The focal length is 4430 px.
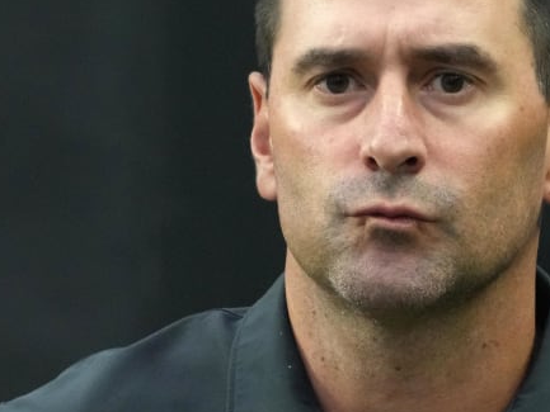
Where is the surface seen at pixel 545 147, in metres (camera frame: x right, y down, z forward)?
(0.33, -0.07, 5.36)

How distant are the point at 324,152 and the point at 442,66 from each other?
0.57 feet

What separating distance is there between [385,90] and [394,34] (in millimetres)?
69

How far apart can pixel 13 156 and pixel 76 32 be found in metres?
0.24

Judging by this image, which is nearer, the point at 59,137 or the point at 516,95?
the point at 516,95

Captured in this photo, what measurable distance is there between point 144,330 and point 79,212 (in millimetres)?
232

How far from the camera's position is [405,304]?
5045 mm

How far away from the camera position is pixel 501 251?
203 inches

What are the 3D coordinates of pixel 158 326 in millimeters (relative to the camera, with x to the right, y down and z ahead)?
(-201, 208, 7628)

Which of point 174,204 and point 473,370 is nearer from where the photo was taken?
point 473,370

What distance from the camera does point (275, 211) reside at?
7.84m

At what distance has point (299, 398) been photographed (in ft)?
17.1

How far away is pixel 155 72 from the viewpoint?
7.62m

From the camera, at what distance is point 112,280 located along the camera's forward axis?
300 inches

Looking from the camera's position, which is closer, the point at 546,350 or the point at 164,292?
the point at 546,350

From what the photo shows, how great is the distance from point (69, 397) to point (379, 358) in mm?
377

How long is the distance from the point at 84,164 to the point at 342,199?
2.66 metres

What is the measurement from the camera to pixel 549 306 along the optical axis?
5632 mm

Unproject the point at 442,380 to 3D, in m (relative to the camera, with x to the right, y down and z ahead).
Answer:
(0.20, 0.21, 5.27)

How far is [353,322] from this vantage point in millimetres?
5199

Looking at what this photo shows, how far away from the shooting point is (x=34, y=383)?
25.0ft
